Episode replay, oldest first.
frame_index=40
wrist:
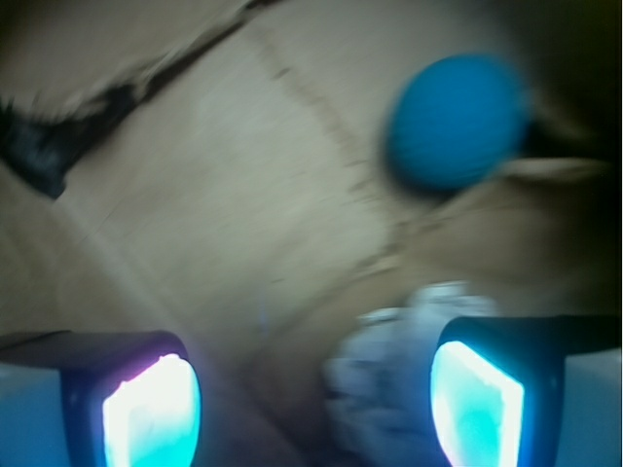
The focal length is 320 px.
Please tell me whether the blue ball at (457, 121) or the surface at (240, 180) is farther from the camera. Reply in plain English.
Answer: I'd go with the surface at (240, 180).
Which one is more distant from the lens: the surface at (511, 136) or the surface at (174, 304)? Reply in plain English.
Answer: Farther: the surface at (174, 304)
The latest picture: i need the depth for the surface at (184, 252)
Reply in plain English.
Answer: Somewhere near 4.9 inches.
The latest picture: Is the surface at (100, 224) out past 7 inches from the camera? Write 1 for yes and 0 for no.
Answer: 0
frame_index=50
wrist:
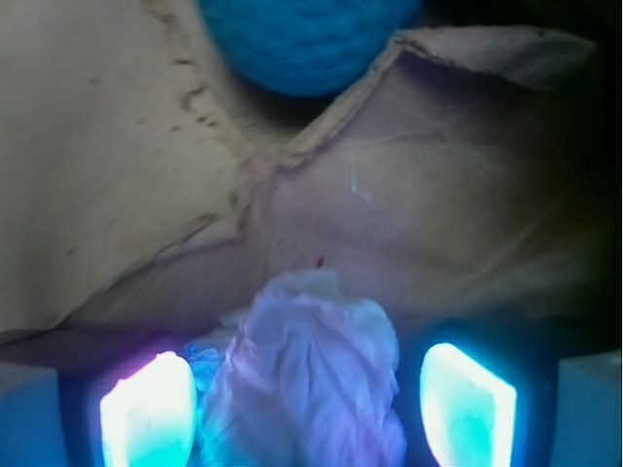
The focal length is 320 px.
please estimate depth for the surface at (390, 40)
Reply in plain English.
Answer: It's about 1.8 inches away.
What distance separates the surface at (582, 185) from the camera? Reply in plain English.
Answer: Roughly 2.5 inches.
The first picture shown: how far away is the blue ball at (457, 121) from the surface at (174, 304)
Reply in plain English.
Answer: It comes to 4.5 inches.
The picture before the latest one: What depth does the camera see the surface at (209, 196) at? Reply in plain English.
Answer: Its depth is about 4.8 inches.
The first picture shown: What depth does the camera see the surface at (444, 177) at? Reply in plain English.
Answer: 3.8 inches from the camera.
